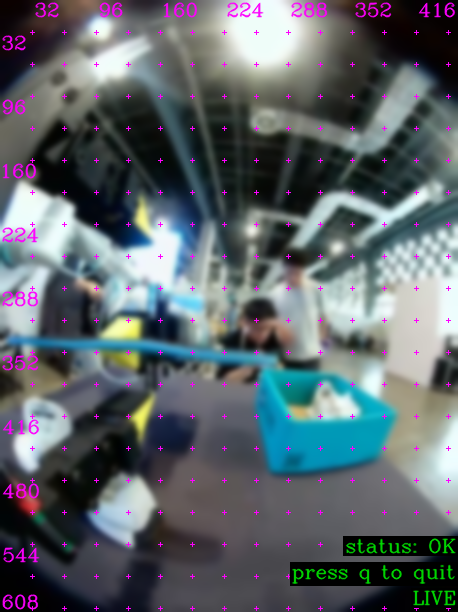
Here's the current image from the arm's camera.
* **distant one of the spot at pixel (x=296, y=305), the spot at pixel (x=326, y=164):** The spot at pixel (x=326, y=164).
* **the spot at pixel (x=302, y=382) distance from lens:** 2 feet.
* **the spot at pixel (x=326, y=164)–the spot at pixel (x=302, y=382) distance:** 18 feet.
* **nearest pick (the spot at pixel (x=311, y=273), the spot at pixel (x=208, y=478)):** The spot at pixel (x=208, y=478).
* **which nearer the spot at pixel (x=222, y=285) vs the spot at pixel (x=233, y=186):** The spot at pixel (x=233, y=186).
